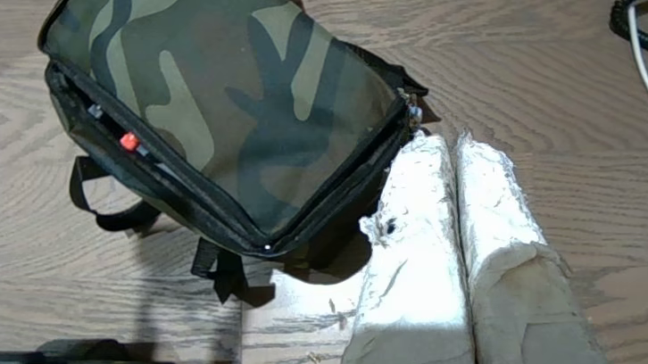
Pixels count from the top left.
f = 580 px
the spot at pixel [481, 96] vs the spot at pixel [291, 143] nearer	the spot at pixel [291, 143]
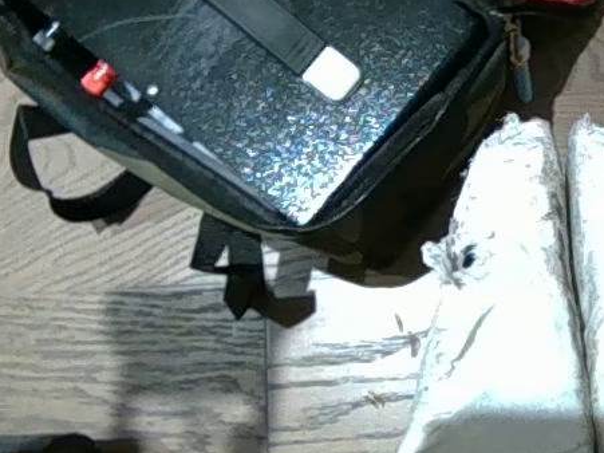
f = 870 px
the spot at pixel [259, 146] vs the spot at pixel [56, 146] nearer	the spot at pixel [259, 146]
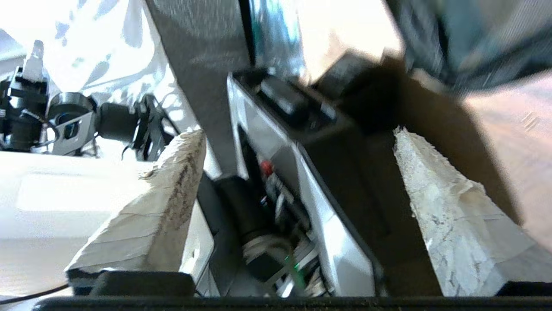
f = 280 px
the spot at pixel [296, 155] vs the spot at pixel [357, 51] nearer	the spot at pixel [296, 155]
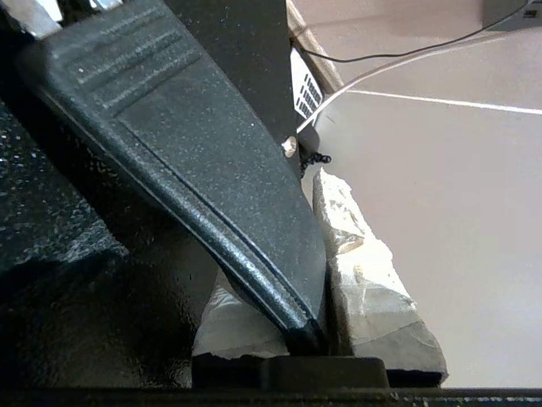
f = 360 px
the spot at pixel [530, 160] vs the spot at pixel [368, 181] nearer	the spot at pixel [530, 160]
